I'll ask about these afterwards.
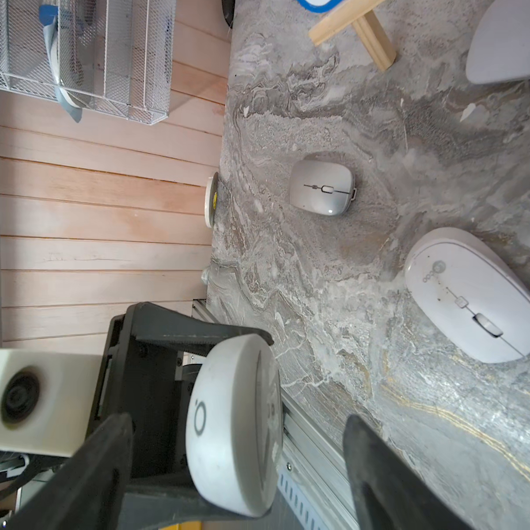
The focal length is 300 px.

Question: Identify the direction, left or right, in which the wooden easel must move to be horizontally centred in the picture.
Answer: Left.

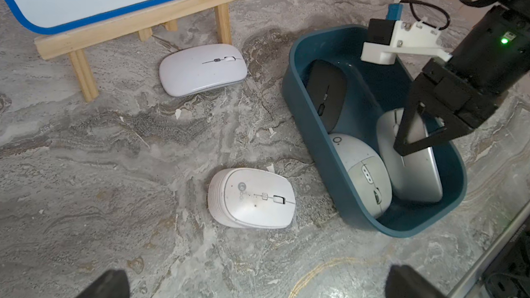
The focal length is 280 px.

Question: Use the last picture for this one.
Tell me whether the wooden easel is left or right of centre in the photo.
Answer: Left.

